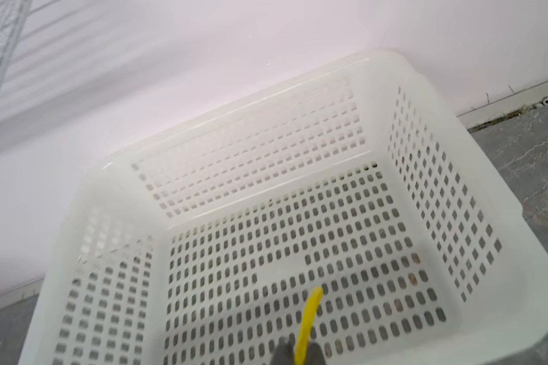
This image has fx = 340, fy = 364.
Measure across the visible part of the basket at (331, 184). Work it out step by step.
Real size ≈ 35.4 cm
Edges: (24, 345), (502, 181)
Size in pixels = √((502 - 24)² + (345 - 181)²) = 505 px
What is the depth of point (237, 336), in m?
0.31
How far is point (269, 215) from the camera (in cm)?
38.7
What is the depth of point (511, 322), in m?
0.17
